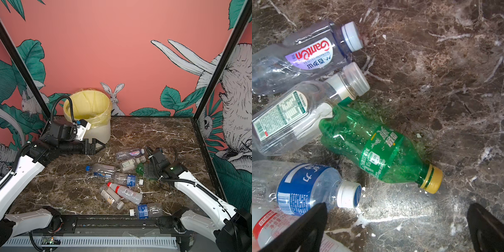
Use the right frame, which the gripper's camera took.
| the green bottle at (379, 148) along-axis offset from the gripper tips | 7.2 centimetres |
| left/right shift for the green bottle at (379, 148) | 1.7 centimetres to the left |
